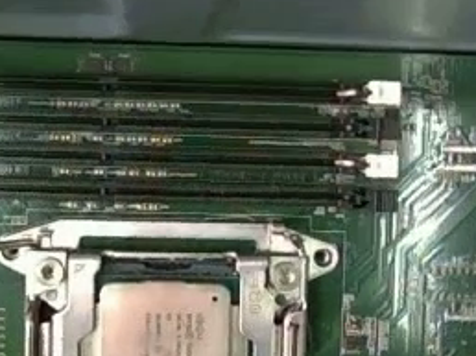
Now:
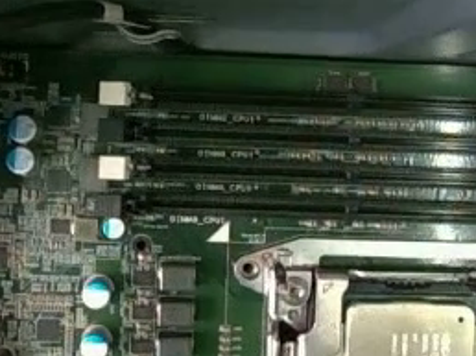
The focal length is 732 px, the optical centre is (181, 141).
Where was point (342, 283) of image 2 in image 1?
[94, 263]
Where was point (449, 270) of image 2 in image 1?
[208, 250]
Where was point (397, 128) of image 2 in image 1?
[156, 109]
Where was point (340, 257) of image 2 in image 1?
[100, 238]
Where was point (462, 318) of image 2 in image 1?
[216, 297]
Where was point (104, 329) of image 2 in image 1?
out of view
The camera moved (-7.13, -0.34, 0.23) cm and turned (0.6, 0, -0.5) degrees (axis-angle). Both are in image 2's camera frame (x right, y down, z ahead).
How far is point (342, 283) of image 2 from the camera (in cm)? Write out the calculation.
Same point in image 1: (94, 263)
Lens distortion: small
With the camera's turn undone = (94, 263) rotated by (-0.6, 0, 0.5) degrees = (93, 270)
Shift in x = 93 − 342 = -249 px
Pixels from centre = 93 − 181 = -88 px
Depth = (focal length × move right − pixels from centre × move ahead) / shift = (732 × (-7.13) − (-88) × 0.23) / (-249) = (-5219.16 − (-20.24)) / (-249) = -5198.92 / (-249) = 20.9 cm
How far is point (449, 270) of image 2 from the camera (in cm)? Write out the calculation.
Same point in image 1: (208, 250)
Lens distortion: small
With the camera's turn undone = (208, 250) rotated by (-0.6, 0, 0.5) degrees = (207, 258)
Shift in x = 207 − 449 = -242 px
Pixels from centre = 207 − 181 = 26 px
Depth = (focal length × move right − pixels from centre × move ahead) / shift = (732 × (-7.13) − 26 × 0.23) / (-242) = (-5219.16 − 5.98) / (-242) = -5225.14 / (-242) = 21.6 cm
